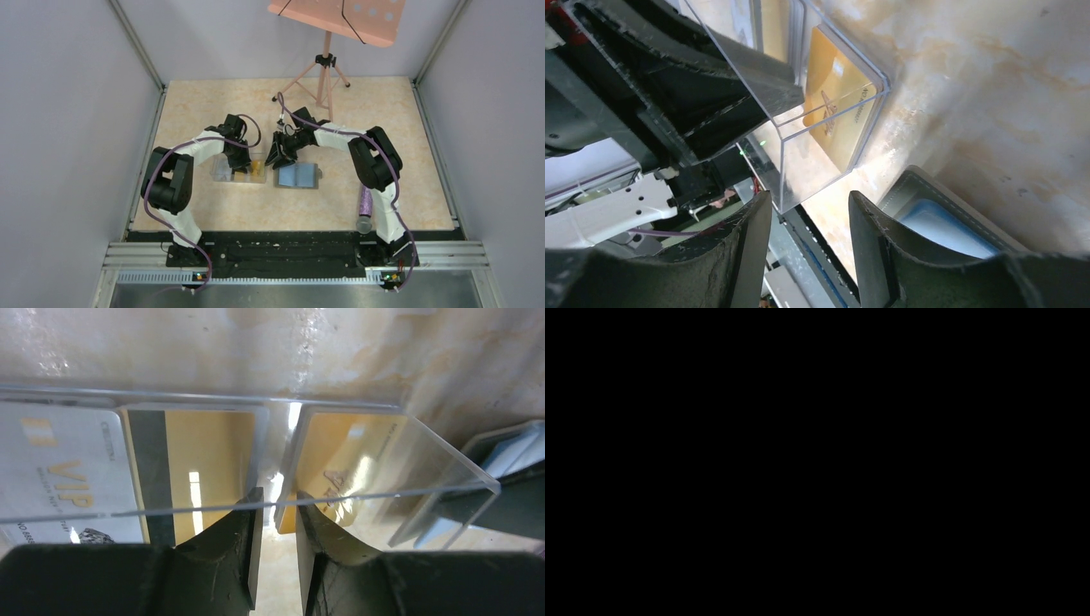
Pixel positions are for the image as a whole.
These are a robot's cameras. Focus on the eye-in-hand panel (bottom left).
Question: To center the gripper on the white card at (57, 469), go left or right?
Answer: Left.

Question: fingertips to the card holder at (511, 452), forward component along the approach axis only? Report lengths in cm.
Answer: 4 cm.

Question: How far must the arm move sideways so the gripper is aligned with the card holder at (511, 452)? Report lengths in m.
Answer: Right 0.15 m.

